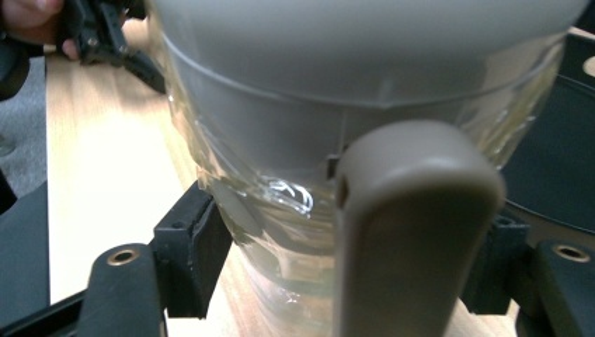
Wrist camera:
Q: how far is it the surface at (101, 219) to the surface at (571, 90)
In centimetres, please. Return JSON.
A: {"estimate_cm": 41.1}
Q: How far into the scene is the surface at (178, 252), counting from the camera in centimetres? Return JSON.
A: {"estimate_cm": 6.9}
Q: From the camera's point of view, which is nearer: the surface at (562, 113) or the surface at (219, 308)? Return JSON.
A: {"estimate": "surface at (219, 308)"}
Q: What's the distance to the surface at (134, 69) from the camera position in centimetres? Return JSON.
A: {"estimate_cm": 25.9}
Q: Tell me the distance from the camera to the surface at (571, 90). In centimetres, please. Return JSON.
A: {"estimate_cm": 28.7}
